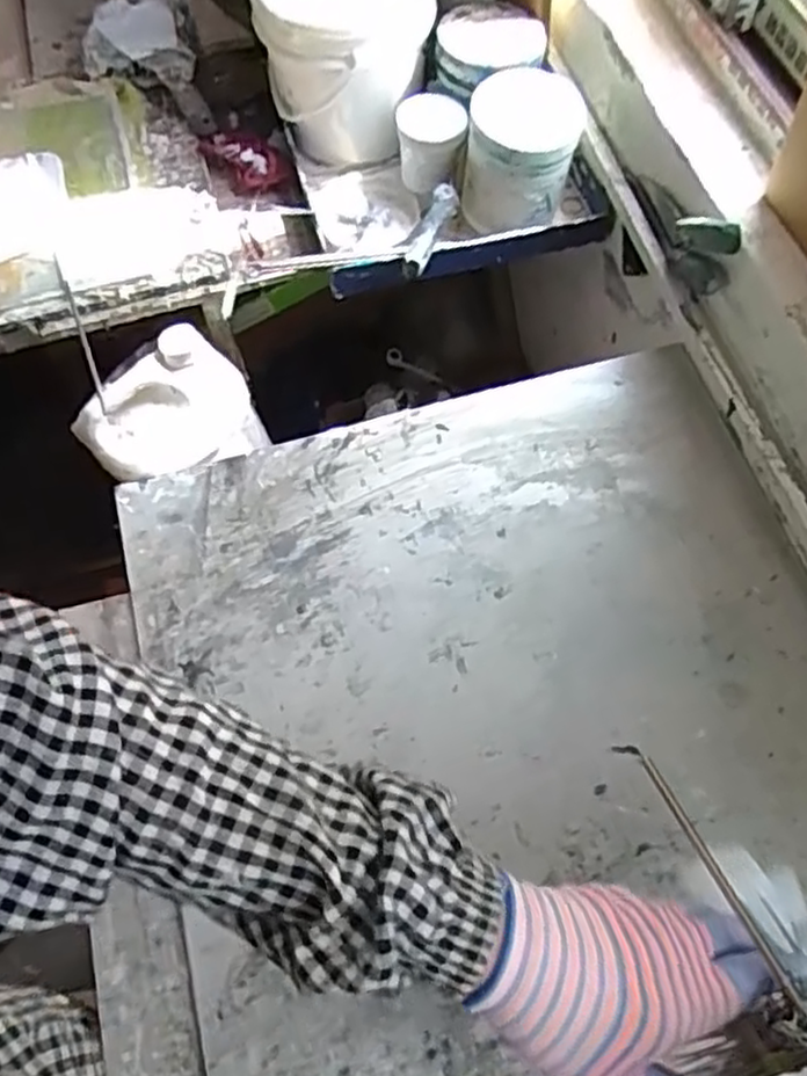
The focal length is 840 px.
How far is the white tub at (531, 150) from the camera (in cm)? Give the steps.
Opposite edges: (522, 67), (522, 229)
True size ≈ 17.6 cm
Size in pixels = 229 - 67 = 162 px
Depth = focal length · true size / size in pixels = 840 · 17.6 / 162 = 91.3 cm
